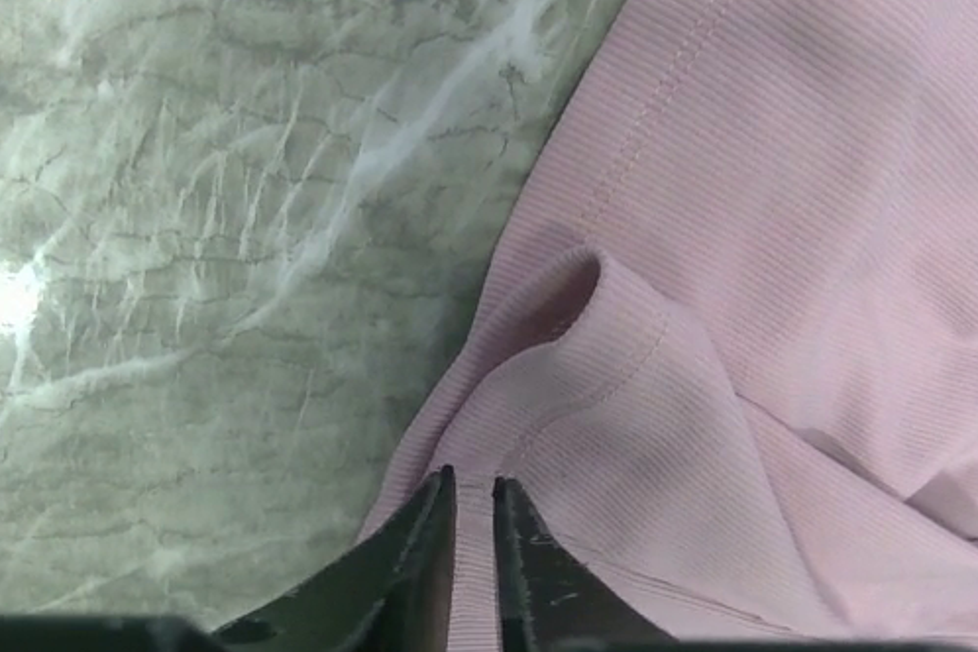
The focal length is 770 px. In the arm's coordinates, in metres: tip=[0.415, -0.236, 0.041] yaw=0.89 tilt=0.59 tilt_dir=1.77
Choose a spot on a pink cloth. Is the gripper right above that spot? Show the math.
Pink cloth: at (821, 218)
Spot straight below the gripper: (454, 464)
Gap right in the image ≈ 0.080 m
Gap up in the image ≈ 0.046 m
Image right, in the arm's axes = (cos(yaw), sin(yaw)) = (cos(0.89), sin(0.89)) = (0.629, 0.777)
Image up, in the arm's axes = (-sin(yaw), cos(yaw)) = (-0.777, 0.629)
Move = gap right * image right + gap up * image up = 0.080 * (0.629, 0.777) + 0.046 * (-0.777, 0.629) = (0.015, 0.091) m
Goal = tip + move = (0.415, -0.236) + (0.015, 0.091) = (0.430, -0.145) m
Distance to move = sqrt(0.015^2 + 0.091^2) = 0.092 m
Lined up (within 0.02 m)? 0.092 >= 0.02, so no
